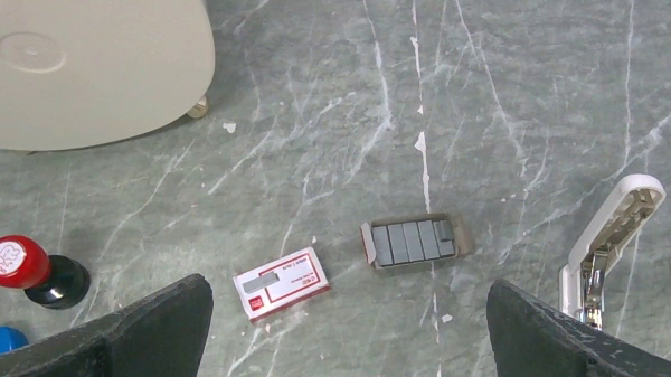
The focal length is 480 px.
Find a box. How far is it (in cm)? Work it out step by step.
Position in the image: (286, 280)
Opposite edges: (241, 300), (320, 266)
Apparent span = √((320 − 241)² + (300 − 266)²) = 86 px
True span ≈ 6.7 cm
Depth = focal length × true span ÷ apparent span = 480 × 6.7 ÷ 86 = 37.4 cm
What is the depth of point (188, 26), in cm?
32.3
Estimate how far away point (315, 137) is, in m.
0.45
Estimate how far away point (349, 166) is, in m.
0.44
